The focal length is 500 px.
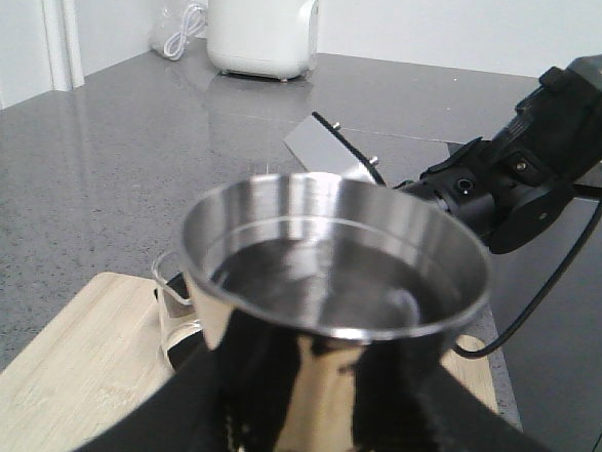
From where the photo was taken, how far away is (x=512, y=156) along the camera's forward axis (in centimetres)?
31.0

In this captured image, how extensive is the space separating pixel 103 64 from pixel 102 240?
62.1cm

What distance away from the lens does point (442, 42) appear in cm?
123.2

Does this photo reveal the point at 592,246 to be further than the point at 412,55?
No

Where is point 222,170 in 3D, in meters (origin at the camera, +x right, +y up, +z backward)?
(-0.093, 0.066, -0.598)

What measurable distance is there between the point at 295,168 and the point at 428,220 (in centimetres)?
52.5

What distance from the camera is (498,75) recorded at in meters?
1.229

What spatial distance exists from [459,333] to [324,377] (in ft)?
0.071

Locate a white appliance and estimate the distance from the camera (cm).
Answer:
(263, 27), 91.3 cm

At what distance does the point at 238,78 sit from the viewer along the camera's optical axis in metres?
0.980

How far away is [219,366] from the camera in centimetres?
8.2

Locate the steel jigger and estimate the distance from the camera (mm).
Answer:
(332,284), 116 mm

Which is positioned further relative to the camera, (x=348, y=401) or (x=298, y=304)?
(x=298, y=304)

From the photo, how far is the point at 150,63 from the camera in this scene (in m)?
1.024

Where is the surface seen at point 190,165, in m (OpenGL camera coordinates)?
(-0.132, 0.072, -0.602)

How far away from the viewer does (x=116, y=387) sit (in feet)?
0.945

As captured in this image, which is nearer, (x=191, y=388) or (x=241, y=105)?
(x=191, y=388)

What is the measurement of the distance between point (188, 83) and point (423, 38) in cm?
63.2

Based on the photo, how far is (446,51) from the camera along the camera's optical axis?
4.072 ft
